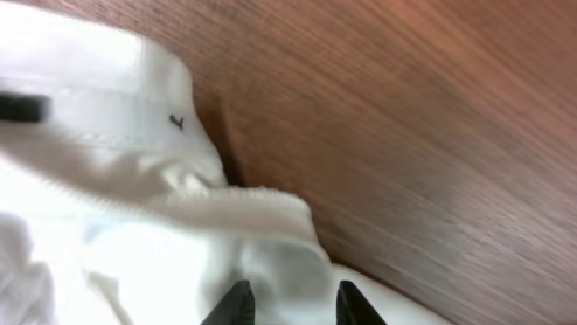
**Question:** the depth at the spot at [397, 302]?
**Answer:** About 12.8 cm.

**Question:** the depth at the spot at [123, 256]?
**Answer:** About 10.6 cm.

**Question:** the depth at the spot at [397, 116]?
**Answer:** About 11.5 cm.

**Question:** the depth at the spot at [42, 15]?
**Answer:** About 9.6 cm.

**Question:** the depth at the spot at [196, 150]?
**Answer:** About 10.6 cm.

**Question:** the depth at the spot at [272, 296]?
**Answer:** About 11.7 cm.

